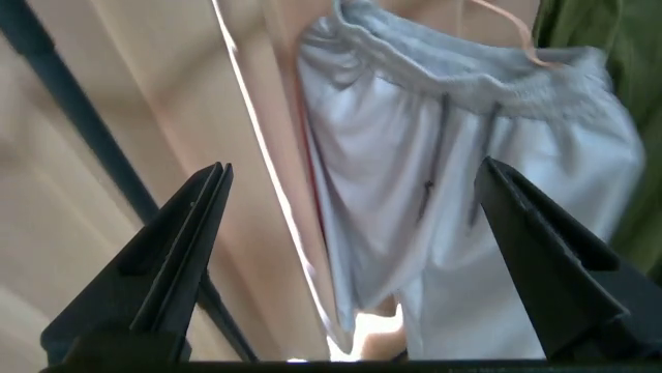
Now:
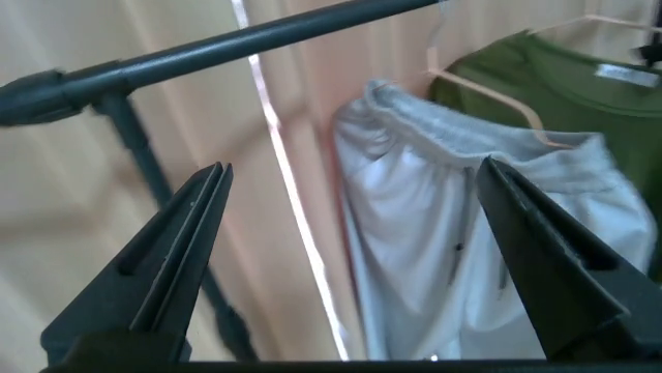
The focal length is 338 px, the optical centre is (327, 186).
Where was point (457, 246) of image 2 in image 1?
[428, 183]
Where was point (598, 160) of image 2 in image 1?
[592, 79]
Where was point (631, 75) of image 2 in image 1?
out of view
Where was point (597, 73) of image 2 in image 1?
out of view
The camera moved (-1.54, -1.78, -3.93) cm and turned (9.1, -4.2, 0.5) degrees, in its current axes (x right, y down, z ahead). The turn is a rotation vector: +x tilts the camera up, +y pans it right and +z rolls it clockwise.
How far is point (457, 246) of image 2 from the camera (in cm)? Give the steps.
Match in image 1: (428, 183)
Lens distortion: small
With the camera's turn undone = (428, 183) rotated by (-9.1, 4.2, -0.5) degrees = (457, 237)
Shift in y = 237 - 246 = -9 px, too small to triangulate
Depth by eye: about 42.4 cm
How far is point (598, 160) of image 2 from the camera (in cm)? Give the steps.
Match in image 1: (592, 79)
Lens distortion: small
With the camera's turn undone = (592, 79) rotated by (-9.1, 4.2, -0.5) degrees = (622, 129)
Shift in y = 129 - 160 = -31 px
Pixels from centre = 129 - 186 = -57 px
Depth = (focal length * move down - pixels from centre * move ahead) / shift = (338 * (-1.78) - (-57) * (-3.93)) / (-31) = (-601.64 - 224.01) / (-31) = -825.65 / (-31) = 26.6 cm
